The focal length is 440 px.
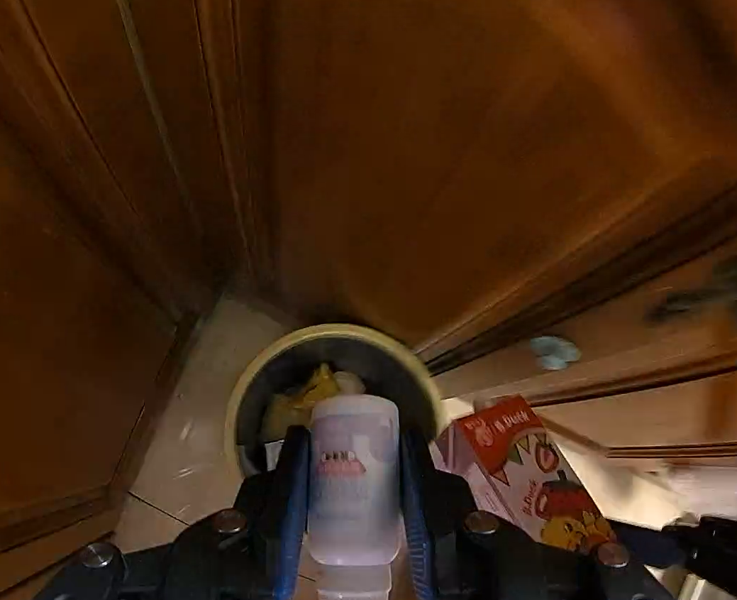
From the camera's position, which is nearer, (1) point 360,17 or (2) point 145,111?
(1) point 360,17

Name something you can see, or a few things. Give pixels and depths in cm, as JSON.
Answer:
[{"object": "small white plastic bottle", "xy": [353, 488], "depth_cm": 9.9}, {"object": "round cream-rimmed trash bin", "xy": [247, 389], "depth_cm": 42.8}]

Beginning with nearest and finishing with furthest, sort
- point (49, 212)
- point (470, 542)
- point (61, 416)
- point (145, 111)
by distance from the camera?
point (470, 542) → point (49, 212) → point (145, 111) → point (61, 416)

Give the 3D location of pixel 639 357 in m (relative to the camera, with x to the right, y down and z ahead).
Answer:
(0.179, 0.035, 0.248)

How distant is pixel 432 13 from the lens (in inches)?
4.88

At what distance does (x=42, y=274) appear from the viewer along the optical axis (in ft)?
0.691

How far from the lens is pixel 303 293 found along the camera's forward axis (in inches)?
19.01

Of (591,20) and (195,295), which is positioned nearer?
(591,20)

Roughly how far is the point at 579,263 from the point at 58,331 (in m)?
0.330

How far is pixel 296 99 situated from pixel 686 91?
0.168m

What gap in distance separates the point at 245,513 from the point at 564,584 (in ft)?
0.212

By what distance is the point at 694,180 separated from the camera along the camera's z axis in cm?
12.4

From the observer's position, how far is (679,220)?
144 millimetres

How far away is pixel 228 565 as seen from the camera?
0.066 m

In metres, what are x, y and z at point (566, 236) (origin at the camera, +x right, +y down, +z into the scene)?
(0.095, -0.032, 0.195)

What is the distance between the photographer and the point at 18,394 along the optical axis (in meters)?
0.218

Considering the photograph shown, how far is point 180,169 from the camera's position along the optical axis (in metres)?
0.322

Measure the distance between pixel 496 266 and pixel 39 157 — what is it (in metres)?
0.259
